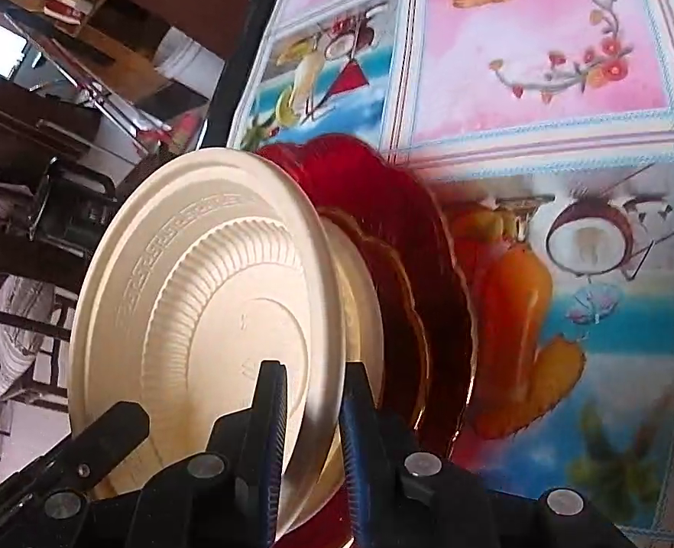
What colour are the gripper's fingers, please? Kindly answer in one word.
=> Black
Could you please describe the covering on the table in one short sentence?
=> The table has a colourful covering printed with pictures of fruit, drinks and flowers.
For the spot at pixel (x=492, y=264) and the spot at pixel (x=341, y=372), whose distance to the camera is larger?
=> spot at pixel (x=492, y=264)
What distance is the spot at pixel (x=90, y=292) from the camera at, in centimetres?
=> 19.1
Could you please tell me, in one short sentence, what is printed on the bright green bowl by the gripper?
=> The bowl by the gripper is actually cream-coloured rather than bright green, and it has a raised pattern inside.
What is the true 3D distance from the red plate at (x=416, y=263) to the spot at pixel (x=69, y=497), in centimetres?
=> 12.5
